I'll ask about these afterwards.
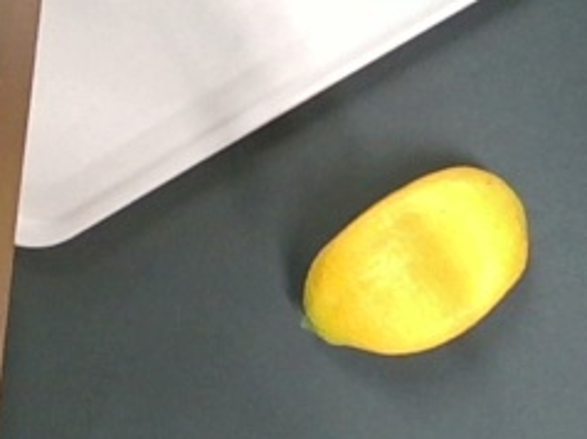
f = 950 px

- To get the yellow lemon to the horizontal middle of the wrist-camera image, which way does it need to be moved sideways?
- Left.
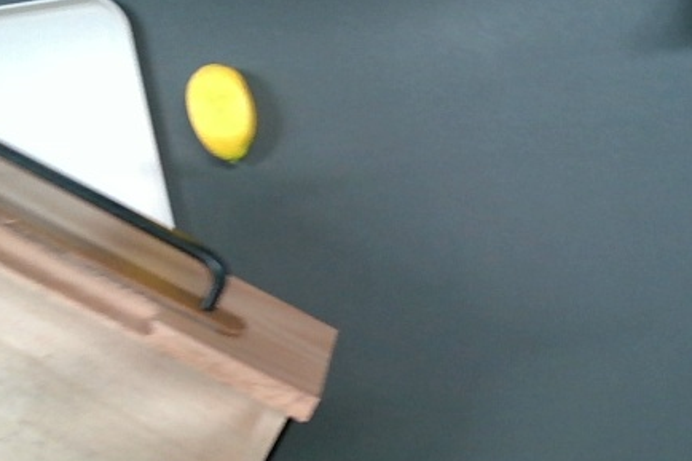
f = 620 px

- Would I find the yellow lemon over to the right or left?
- Left.
